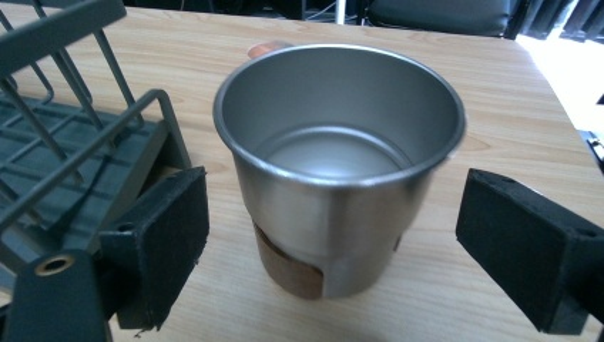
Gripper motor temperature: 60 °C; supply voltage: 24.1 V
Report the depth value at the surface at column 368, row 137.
About 0.145 m.
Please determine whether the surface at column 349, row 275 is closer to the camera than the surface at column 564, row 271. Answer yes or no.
No.
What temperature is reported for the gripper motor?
60 °C
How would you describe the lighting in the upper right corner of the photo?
Very bright and overexposed
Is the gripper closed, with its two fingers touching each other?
No, the two fingers are wide apart.
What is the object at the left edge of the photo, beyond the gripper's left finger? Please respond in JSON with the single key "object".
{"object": "dark wire rack"}
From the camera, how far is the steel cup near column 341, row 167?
About 0.137 m.
